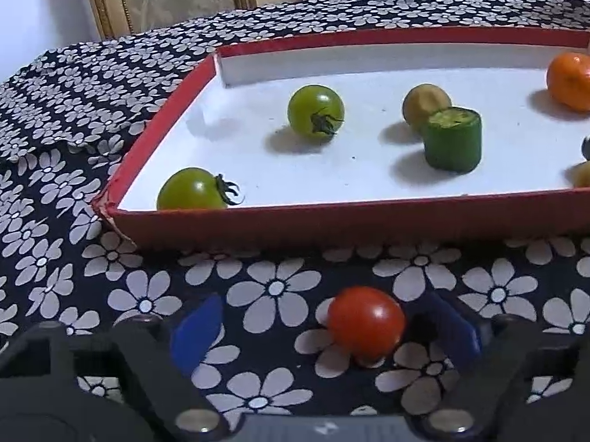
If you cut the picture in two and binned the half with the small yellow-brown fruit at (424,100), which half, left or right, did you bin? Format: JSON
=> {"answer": "right"}
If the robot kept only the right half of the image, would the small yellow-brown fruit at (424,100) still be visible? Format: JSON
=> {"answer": "yes"}
